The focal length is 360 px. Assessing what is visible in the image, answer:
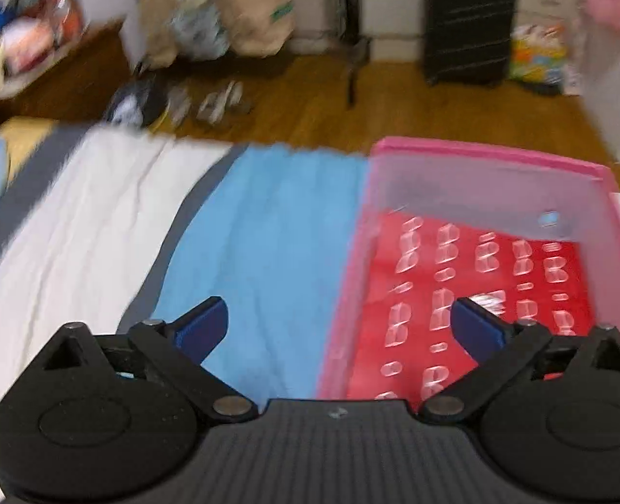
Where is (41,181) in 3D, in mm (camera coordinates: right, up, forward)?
(-474, 110, 506)

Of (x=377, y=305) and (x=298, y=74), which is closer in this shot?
(x=377, y=305)

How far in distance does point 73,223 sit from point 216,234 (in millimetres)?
228

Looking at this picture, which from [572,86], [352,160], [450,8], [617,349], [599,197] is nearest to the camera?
[617,349]

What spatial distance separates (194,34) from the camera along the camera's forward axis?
1.20 meters

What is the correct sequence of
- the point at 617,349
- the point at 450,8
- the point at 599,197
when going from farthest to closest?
the point at 450,8 > the point at 599,197 > the point at 617,349

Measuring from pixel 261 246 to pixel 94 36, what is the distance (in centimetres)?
89.4

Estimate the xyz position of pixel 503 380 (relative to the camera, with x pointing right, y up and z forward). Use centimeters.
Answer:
(4.0, -2.8, 6.6)

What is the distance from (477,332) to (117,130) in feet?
2.15

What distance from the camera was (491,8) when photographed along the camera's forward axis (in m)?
1.00

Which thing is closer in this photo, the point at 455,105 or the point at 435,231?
the point at 435,231

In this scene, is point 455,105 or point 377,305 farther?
point 455,105

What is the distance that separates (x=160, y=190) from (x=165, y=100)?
0.64 m

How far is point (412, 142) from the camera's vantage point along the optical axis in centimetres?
30.8

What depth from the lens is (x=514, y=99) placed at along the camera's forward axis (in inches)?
48.91

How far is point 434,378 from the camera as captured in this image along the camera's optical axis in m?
0.25

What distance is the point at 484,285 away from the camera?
29.1cm

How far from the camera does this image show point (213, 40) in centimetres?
122.4

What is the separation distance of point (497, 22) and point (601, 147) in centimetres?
64.5

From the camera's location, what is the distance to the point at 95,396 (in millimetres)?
60

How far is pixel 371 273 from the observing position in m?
0.31

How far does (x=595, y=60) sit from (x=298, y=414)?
1752 millimetres

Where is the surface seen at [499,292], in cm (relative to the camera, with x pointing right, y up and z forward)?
(16.2, -3.8, 28.4)
